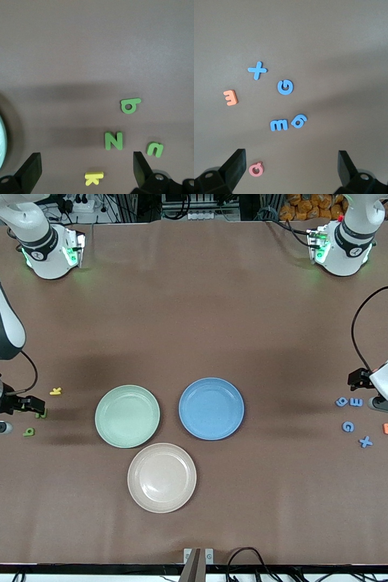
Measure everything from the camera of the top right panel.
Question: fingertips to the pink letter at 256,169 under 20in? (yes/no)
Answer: Yes

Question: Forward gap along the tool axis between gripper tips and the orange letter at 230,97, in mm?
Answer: That'd be 173mm.

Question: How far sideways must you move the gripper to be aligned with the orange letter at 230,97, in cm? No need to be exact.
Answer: Probably 14cm left.

